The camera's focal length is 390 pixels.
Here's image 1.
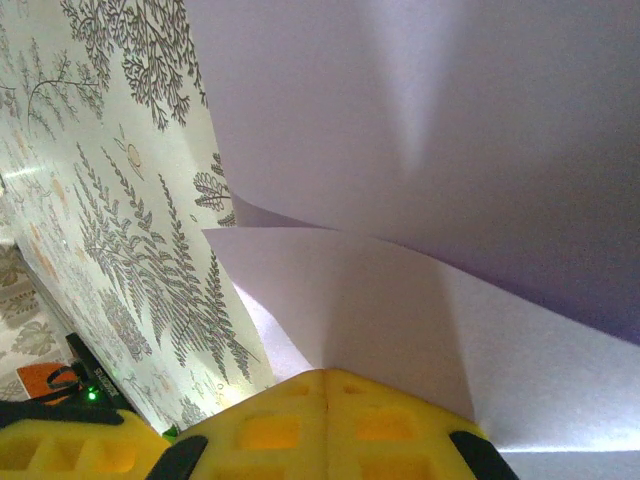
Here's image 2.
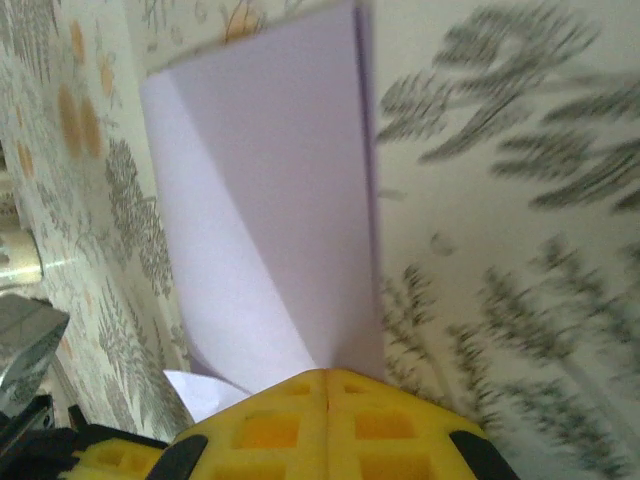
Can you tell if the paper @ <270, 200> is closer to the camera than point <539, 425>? No.
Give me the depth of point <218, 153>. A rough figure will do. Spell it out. Four inches.
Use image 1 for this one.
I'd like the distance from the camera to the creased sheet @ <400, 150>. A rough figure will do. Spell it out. Two inches.
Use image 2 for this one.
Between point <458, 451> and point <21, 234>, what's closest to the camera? Point <458, 451>.
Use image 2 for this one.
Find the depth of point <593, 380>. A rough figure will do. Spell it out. Two inches.
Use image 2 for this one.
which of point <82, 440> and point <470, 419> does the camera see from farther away Point <82, 440>.
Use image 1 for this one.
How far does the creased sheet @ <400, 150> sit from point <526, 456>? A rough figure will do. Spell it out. Two inches.
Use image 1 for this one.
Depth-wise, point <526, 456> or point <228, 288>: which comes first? Point <526, 456>.
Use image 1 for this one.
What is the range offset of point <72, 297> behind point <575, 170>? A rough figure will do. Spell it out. Twelve inches.
